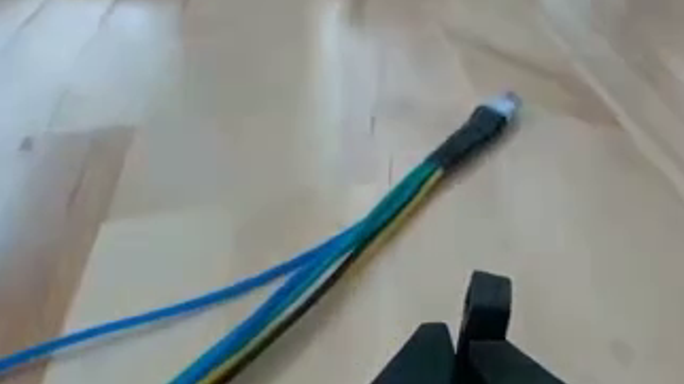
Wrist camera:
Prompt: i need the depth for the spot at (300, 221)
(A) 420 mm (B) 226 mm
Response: B

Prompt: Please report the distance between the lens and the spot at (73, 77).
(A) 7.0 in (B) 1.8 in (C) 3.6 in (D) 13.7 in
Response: D

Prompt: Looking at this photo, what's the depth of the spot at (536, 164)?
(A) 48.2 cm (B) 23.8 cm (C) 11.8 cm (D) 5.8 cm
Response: B

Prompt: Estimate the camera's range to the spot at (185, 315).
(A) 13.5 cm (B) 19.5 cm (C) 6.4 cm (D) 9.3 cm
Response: B

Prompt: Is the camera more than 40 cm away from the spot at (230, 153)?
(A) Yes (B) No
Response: B

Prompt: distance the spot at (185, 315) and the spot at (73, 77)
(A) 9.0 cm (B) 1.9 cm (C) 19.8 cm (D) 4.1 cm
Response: C

